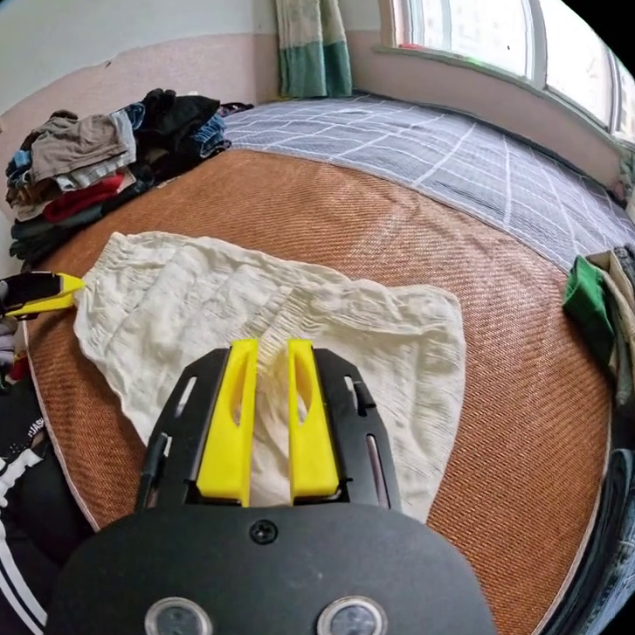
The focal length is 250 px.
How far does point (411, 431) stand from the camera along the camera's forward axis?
199mm

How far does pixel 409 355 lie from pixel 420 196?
0.378 m

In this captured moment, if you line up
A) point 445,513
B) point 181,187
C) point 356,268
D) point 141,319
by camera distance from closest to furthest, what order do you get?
point 445,513
point 141,319
point 356,268
point 181,187

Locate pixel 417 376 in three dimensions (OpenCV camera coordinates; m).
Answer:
(0.100, 0.055, 0.231)

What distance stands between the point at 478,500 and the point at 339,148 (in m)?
0.779

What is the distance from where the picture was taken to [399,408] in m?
0.212

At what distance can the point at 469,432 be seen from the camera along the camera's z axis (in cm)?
20.2

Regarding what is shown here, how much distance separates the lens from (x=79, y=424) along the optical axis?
0.581ft

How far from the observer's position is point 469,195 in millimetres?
490

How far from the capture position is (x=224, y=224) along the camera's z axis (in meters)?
0.390

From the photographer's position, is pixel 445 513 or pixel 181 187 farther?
pixel 181 187

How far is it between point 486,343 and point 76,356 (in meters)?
0.532

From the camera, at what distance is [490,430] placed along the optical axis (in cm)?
20.1

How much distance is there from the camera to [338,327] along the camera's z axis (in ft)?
0.830

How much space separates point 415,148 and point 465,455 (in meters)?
0.837

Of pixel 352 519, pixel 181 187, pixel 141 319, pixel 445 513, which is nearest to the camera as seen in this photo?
pixel 352 519

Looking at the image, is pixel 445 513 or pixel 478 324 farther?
pixel 478 324

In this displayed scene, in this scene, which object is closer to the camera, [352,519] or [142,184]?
[352,519]

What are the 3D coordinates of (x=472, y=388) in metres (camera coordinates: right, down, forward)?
(0.167, 0.070, 0.229)

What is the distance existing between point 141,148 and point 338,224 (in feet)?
1.946

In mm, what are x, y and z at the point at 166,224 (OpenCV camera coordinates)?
(-285, -190, 403)

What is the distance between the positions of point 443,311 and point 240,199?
0.405 meters

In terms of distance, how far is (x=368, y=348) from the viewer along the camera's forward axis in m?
0.244
